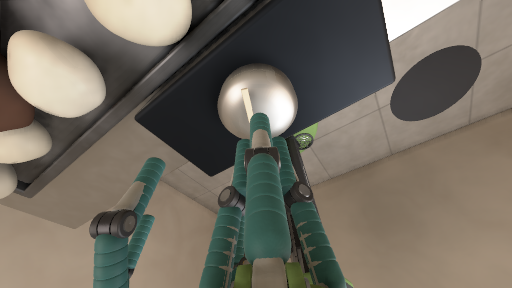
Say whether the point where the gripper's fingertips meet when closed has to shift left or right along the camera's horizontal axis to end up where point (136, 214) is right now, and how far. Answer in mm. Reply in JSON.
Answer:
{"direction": "left", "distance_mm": 73}

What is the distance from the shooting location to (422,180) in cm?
134.1

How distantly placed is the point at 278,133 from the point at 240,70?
0.325 feet

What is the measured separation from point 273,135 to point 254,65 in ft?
0.32

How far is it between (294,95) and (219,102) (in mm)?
98

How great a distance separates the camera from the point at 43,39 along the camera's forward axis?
215mm

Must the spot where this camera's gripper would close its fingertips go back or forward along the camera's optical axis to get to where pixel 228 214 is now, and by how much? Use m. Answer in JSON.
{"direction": "back", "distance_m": 0.033}

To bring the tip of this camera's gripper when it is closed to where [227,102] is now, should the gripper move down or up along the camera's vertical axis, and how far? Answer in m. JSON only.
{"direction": "up", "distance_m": 0.054}

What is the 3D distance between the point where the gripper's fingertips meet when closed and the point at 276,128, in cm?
12.4

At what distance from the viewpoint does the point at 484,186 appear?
1.14m

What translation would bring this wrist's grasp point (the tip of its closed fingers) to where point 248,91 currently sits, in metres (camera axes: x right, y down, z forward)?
(-0.013, -0.064, 0.085)

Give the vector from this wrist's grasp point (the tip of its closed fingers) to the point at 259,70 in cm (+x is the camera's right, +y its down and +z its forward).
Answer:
(0.0, -8.8, 8.2)

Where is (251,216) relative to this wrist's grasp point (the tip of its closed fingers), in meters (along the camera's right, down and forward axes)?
(-0.005, 0.021, -0.078)

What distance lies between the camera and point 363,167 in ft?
5.46

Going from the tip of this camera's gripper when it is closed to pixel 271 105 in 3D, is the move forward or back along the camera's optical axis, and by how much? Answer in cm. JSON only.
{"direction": "forward", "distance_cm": 9.4}

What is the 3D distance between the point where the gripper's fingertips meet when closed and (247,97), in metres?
0.10

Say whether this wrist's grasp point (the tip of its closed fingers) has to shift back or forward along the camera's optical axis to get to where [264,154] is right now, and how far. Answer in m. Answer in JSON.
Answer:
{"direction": "back", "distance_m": 0.052}

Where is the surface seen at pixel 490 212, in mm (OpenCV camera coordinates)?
(1363, 398, 1053)

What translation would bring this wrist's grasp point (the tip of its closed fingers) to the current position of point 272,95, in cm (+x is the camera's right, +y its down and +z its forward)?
(1.6, -6.0, 8.8)

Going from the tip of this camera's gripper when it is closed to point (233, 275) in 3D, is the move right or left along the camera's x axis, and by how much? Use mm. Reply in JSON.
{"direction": "left", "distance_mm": 23}
